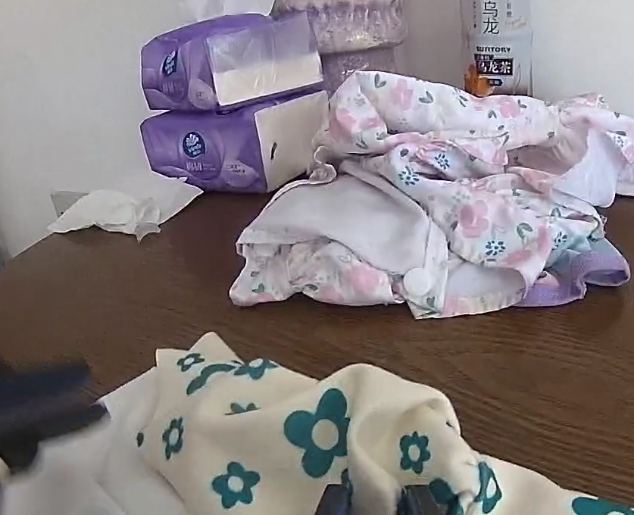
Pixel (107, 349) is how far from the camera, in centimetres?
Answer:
Approximately 29 cm.
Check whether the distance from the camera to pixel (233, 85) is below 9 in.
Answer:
no
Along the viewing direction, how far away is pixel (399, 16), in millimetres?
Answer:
Looks like 516 mm.
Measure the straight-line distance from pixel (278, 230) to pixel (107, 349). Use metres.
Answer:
Around 0.11 m, point to point.
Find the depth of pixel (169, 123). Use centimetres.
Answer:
It's 47 cm away.
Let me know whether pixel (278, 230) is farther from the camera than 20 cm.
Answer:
yes
